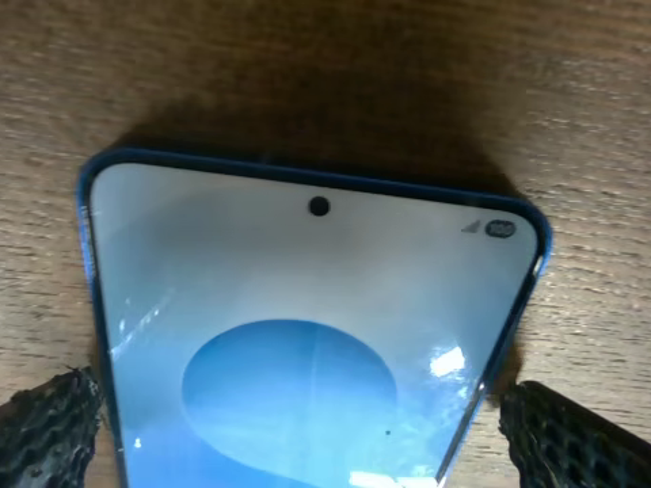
Q: I want to know how far pixel (190, 365) is from pixel (337, 90). Report lengths in meters. A rough figure will do. Digits only.
A: 0.06
Q: How much distance lies between pixel (425, 109) and pixel (623, 338), point to point? Report lengths in meters. A rough figure will do. Digits only.
A: 0.07
Q: From the camera, how far is pixel (155, 252)? Report lengths in meters. A rough figure will do. Digits only.
A: 0.07
Q: What's the range from the camera to pixel (425, 109)? Report lengths in meters. A rough figure will do. Digits only.
A: 0.07
